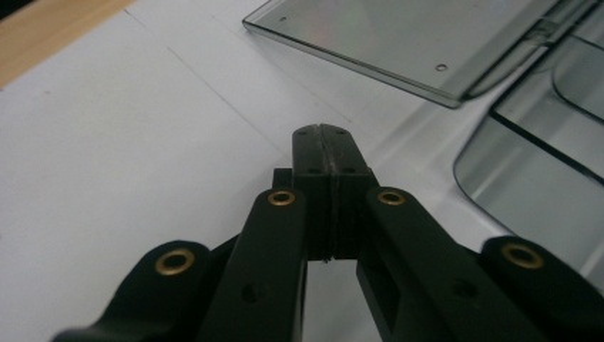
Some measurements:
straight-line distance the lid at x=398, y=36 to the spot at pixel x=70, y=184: 16.6 centimetres
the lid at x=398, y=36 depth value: 14.9 centimetres
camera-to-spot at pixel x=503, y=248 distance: 6.3 centimetres
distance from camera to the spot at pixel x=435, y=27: 14.9 centimetres
